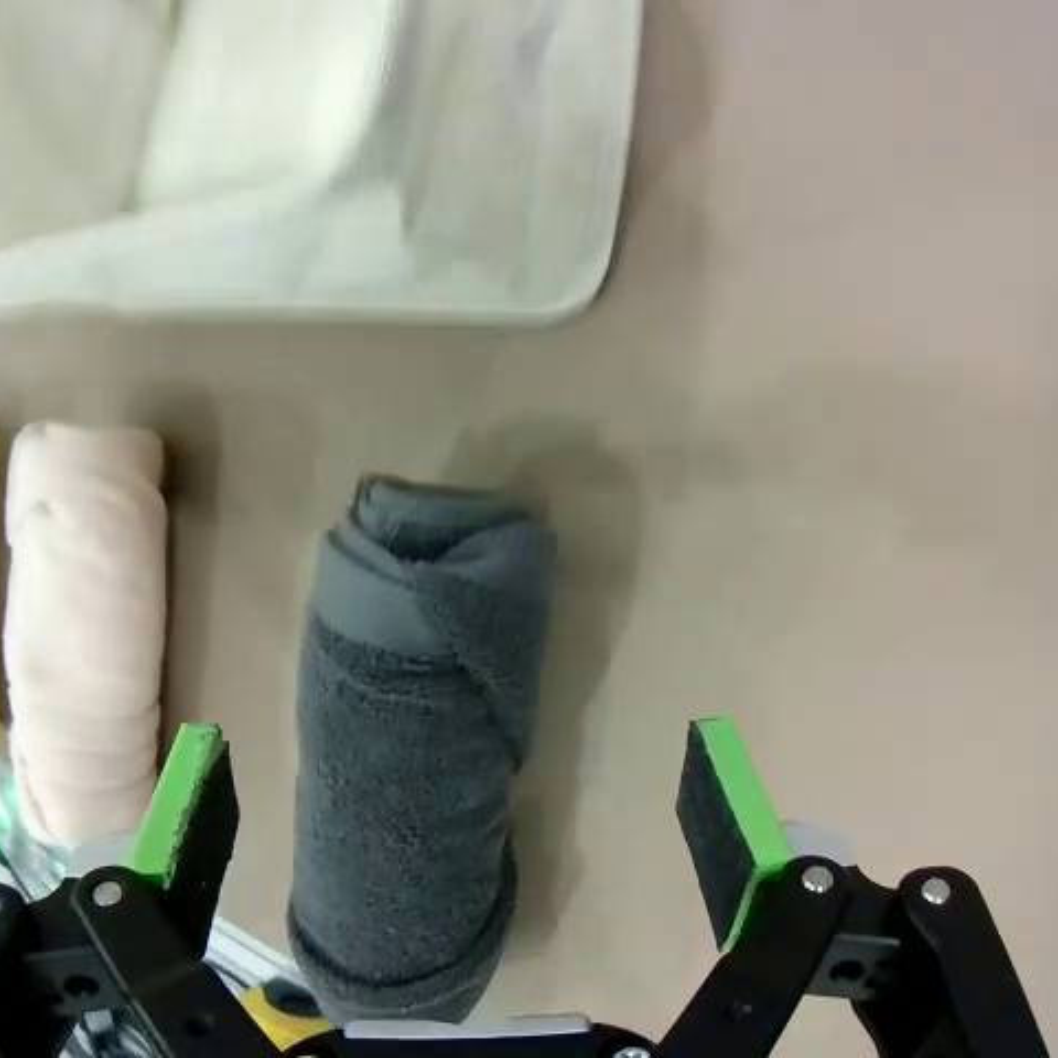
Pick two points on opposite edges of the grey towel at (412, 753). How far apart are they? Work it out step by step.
Physical size ≈ 7.0 cm
Endpoints: (298, 739), (521, 767)
Apparent size = √((521 - 298)² + (767 - 739)²) = 225 px
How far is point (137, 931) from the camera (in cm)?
8.3
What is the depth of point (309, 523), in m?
0.325
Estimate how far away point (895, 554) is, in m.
0.218
